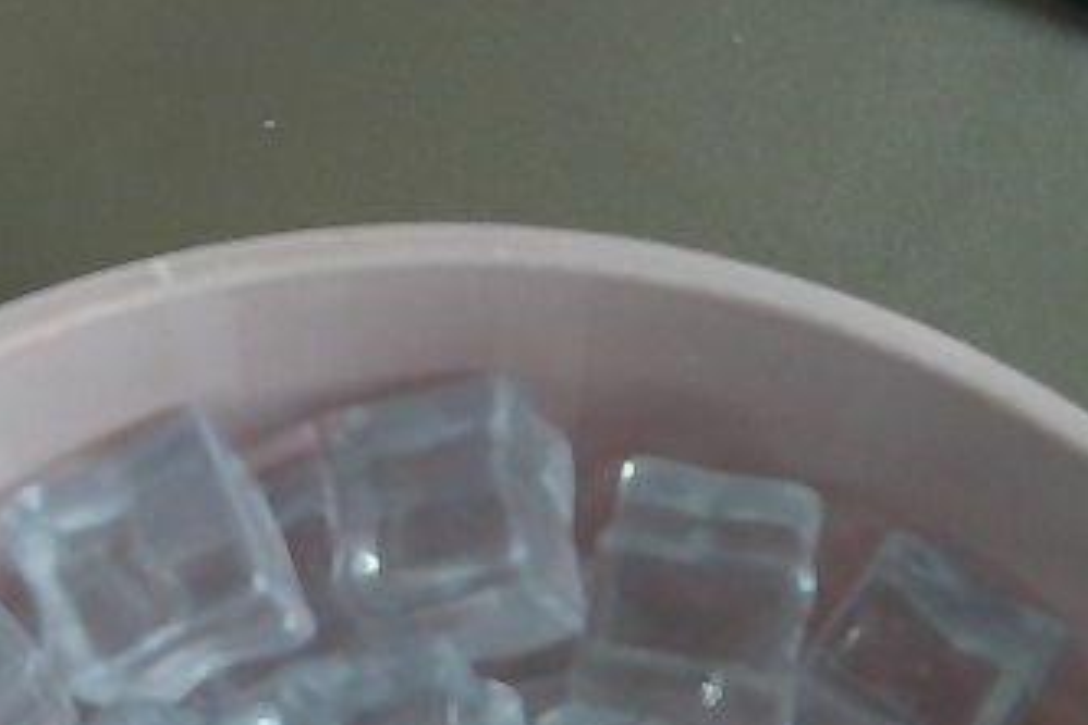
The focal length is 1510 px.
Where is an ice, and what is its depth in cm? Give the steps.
Location: (449, 514)
Opposite edges: (441, 386), (464, 649)
Span in pixels = √((464 - 441)² + (649 - 386)²) = 264 px
Actual span ≈ 2.8 cm
Depth = focal length · actual span / span in pixels = 1510 · 2.8 / 264 = 16.0 cm
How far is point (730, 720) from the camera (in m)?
0.157
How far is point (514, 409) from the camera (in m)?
0.153
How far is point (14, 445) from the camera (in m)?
0.144
